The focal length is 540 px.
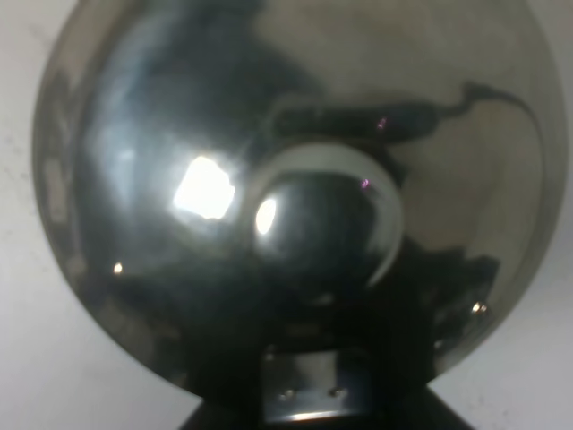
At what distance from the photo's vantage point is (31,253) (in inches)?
6.91

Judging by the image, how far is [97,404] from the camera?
18.6cm

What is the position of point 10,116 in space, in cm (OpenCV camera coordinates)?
(-8.4, -3.0, 16.7)

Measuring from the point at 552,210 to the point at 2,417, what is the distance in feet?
0.64

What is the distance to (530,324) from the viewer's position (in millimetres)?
187

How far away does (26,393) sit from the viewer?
184 millimetres

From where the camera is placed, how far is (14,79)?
0.17m

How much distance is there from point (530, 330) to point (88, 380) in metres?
0.15

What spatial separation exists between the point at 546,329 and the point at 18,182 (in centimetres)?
17.9

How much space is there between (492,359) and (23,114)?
17.2 centimetres

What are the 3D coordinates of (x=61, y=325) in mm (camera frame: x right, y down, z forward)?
(-74, 36, 180)

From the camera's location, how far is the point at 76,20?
0.16 meters

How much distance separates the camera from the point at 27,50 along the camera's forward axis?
16.4 centimetres

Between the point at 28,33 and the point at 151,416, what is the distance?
0.421 ft

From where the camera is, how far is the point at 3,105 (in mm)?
166

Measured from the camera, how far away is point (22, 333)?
0.18 m

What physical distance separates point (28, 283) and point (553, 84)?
179 mm

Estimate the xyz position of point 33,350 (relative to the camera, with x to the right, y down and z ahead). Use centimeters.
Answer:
(-8.4, 4.4, 18.1)
